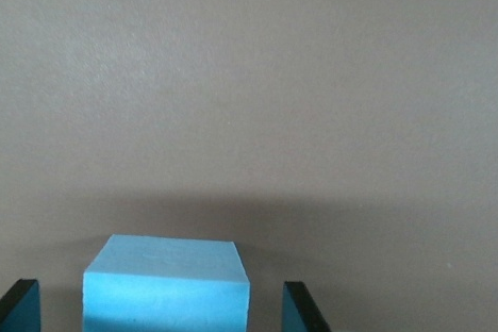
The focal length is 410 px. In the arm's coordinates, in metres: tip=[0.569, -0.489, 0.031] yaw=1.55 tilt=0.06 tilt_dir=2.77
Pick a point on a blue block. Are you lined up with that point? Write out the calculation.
Blue block: at (165, 299)
Going straight down, the gripper lands at: (162, 289)
Offset right in the picture ~ 0.003 m
Offset up in the picture ~ 0.006 m, after correcting for the viewing angle (in raw pixels, the point is below the landing spot)
Picture right, in the arm's axes = (cos(yaw), sin(yaw)) = (cos(1.55), sin(1.55)) = (0.021, 1.000)
Picture up, in the arm's axes = (-sin(yaw), cos(yaw)) = (-1.000, 0.021)
Move = offset right * picture right + offset up * picture up = 0.003 * (0.021, 1.000) + 0.006 * (-1.000, 0.021) = (-0.006, 0.003) m
Goal = tip + move = (0.569, -0.489) + (-0.006, 0.003) = (0.563, -0.486) m
Length of the move = sqrt((-0.006)**2 + 0.003**2) = 0.007 m
Lined up (within 0.02 m)? 0.007 < 0.02, so yes
